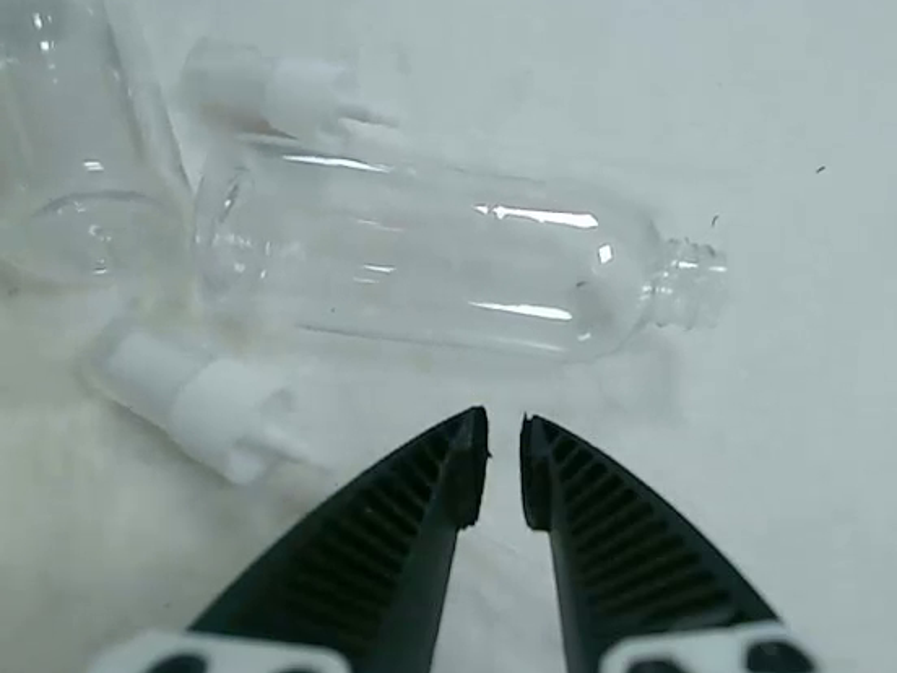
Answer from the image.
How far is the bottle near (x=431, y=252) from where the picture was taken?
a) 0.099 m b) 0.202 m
b

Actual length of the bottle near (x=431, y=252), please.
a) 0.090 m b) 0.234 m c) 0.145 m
c

